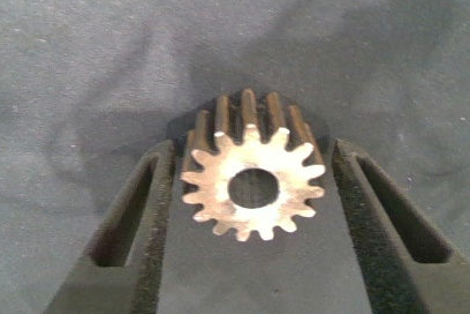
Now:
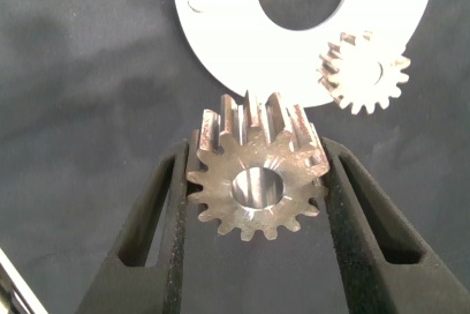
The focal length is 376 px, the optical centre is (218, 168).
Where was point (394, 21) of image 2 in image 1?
out of view
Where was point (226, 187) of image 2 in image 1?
moved
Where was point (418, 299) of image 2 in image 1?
on the gripper
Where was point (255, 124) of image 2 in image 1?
moved
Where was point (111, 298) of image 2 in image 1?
on the gripper
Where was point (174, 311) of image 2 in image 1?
on the gripper
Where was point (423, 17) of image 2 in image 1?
out of view
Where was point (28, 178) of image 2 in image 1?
out of view
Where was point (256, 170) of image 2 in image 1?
moved
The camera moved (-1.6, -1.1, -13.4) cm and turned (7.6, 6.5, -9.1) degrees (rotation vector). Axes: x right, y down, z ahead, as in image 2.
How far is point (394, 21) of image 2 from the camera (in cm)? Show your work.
In image 1: out of view, so can't triangulate
Depth by eye ~ 20.3 cm
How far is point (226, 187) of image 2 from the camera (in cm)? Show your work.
In image 1: it moved, so can't triangulate
Depth by eye ~ 10.8 cm
